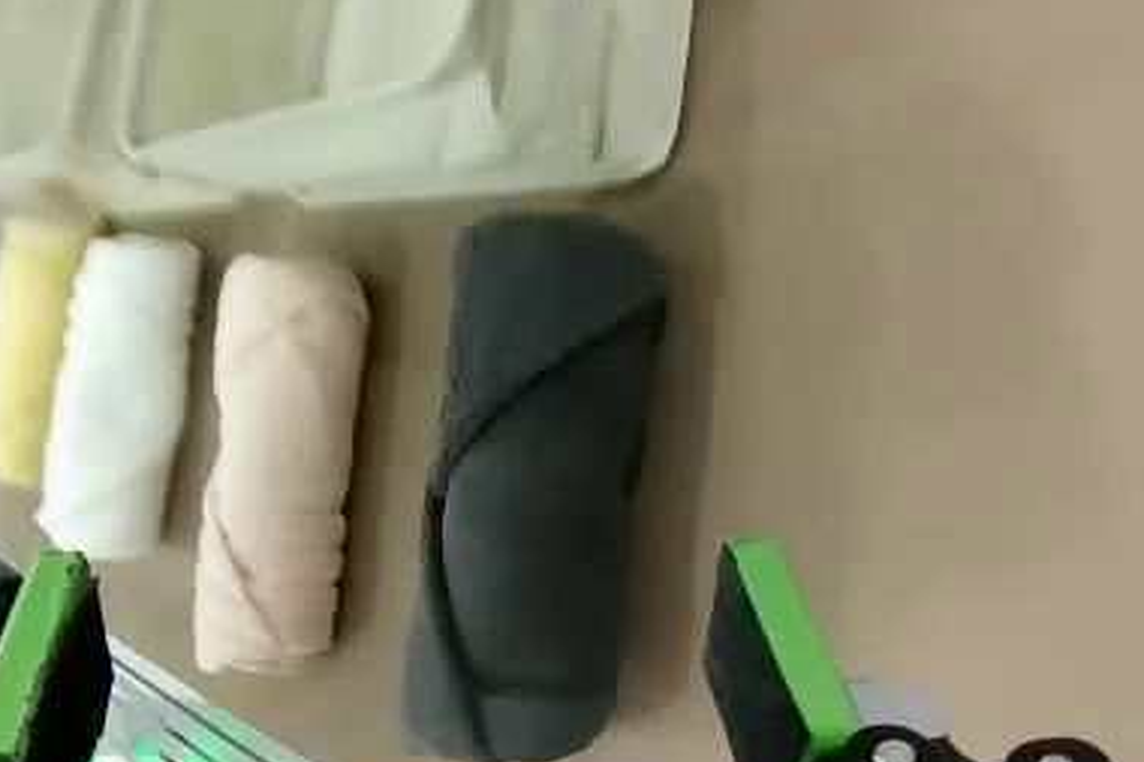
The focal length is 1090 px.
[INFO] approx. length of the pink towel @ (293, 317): 8.1 inches
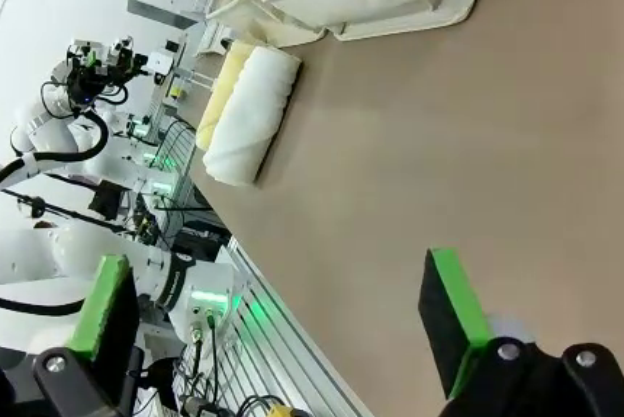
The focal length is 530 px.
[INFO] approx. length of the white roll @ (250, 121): 8.2 inches
